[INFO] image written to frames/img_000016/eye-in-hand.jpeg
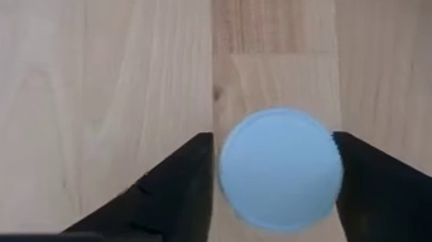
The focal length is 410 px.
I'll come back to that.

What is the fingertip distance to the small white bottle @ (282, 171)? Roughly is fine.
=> The fingertips are 2 centimetres from the small white bottle @ (282, 171).
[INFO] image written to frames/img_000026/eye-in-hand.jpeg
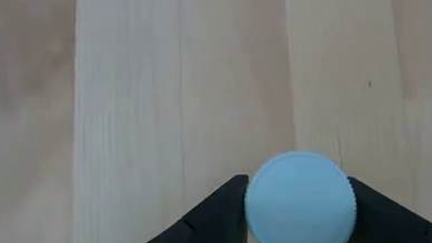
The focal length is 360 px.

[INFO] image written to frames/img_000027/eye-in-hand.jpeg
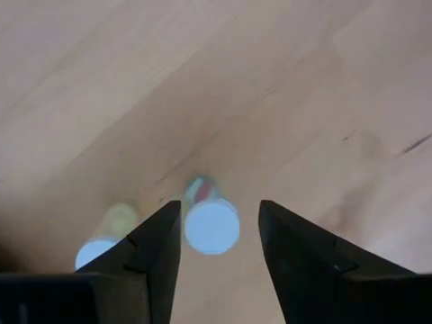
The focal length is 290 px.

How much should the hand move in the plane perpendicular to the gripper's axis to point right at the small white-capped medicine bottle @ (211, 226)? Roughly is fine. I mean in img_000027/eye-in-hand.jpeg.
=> 0 centimetres to the left and 2 centimetres down, then it's aligned.
